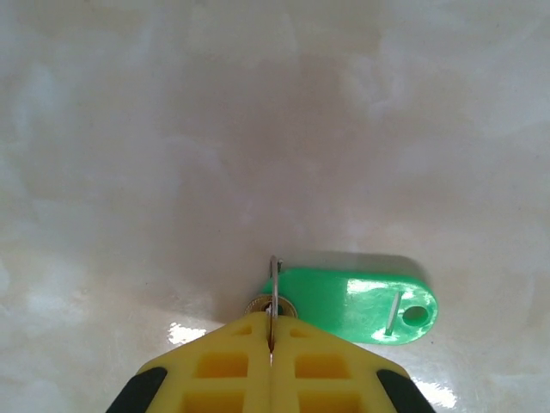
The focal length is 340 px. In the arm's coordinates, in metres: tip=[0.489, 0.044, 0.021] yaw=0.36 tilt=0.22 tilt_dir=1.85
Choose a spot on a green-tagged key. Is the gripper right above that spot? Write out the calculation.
Green-tagged key: pixel (357, 303)
Spot straight below the gripper: (271, 323)
Gap right in the image ≈ 0.023 m
Gap up in the image ≈ 0.010 m
Image right, in the arm's axes = (cos(yaw), sin(yaw)) = (cos(0.36), sin(0.36)) = (0.936, 0.352)
Image up, in the arm's axes = (-sin(yaw), cos(yaw)) = (-0.352, 0.936)
Move = gap right × image right + gap up × image up = 0.023 × (0.936, 0.352) + 0.010 × (-0.352, 0.936) = (0.018, 0.017) m
Goal = tip + move = (0.489, 0.044) + (0.018, 0.017) = (0.507, 0.061) m
Length of the move = √(0.018² + 0.017²) = 0.025 m
Lined up (within 0.02 m)? 0.025 ≥ 0.02, so no
